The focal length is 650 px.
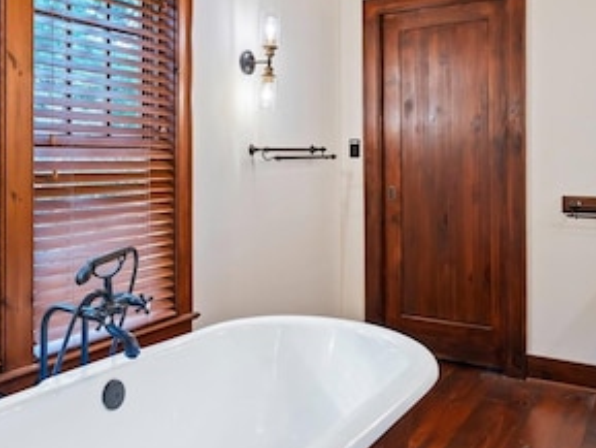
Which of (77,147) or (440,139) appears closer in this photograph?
(77,147)

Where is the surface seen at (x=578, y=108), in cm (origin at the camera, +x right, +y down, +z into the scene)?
(144, -61, 364)

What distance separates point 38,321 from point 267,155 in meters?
1.61

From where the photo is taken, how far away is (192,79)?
2.82 metres

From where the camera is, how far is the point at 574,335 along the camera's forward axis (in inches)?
146

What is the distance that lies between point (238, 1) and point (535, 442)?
2.41 metres

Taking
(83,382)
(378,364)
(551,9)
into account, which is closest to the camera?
(83,382)

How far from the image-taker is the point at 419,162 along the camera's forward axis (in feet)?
13.3

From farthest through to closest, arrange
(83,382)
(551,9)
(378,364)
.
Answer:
(551,9)
(378,364)
(83,382)

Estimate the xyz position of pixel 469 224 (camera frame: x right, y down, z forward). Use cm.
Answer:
(96, -1, 395)

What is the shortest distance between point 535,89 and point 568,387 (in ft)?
5.20

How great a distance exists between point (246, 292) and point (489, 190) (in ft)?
5.07

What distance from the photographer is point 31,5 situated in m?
2.04

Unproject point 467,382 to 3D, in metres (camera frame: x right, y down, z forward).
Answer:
(0.89, 0.85, 3.77)

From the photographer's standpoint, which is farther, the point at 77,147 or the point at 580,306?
the point at 580,306

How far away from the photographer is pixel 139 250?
8.51 feet

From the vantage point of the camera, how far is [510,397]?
3.56 metres

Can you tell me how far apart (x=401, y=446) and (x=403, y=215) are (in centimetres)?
230

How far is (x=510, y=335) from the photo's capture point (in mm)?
3860

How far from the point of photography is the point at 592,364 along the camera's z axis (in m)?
3.67

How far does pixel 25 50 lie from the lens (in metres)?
2.02

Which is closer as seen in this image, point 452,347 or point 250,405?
point 250,405

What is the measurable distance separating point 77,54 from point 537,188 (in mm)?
2590
